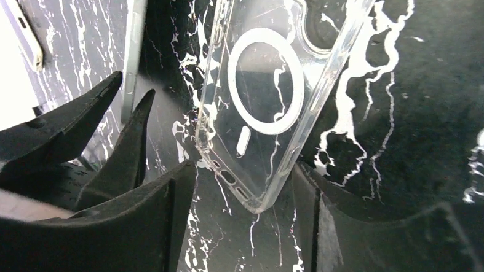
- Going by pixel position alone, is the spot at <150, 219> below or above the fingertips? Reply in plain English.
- The spot at <150, 219> appears below the fingertips in the frame.
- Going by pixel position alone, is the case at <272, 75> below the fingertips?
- No.
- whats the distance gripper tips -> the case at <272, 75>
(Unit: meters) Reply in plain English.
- Close to 0.052 m.
